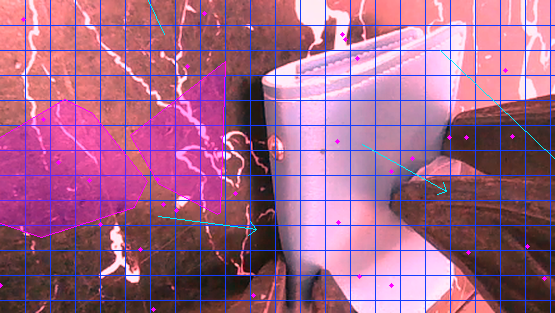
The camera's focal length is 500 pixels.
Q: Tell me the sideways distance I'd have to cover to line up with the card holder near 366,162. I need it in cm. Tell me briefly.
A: Maybe 1.9 cm to the right.
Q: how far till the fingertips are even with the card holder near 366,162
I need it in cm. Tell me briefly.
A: About 1.8 cm along the axis.
